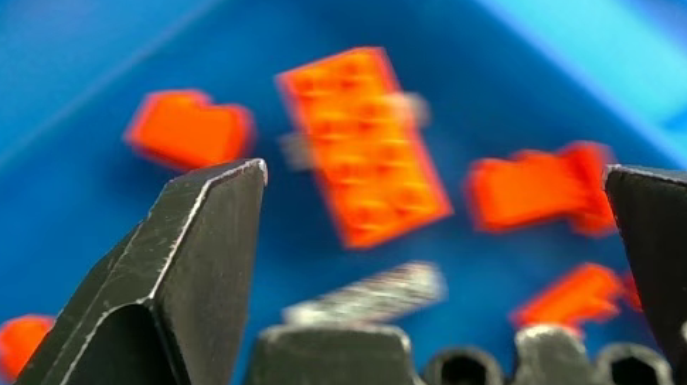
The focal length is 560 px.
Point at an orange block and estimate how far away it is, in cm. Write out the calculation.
Pixel: (383, 193)
Edge pixels: (329, 58), (400, 233)
Apparent size = √((400 - 329)² + (233 - 58)²) = 189 px
Physical size ≈ 5.4 cm
Distance = focal length · physical size / apparent size = 560 · 5.4 / 189 = 16.0 cm
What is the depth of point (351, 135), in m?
0.157
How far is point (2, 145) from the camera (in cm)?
16.2
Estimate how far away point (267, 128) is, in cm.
17.3
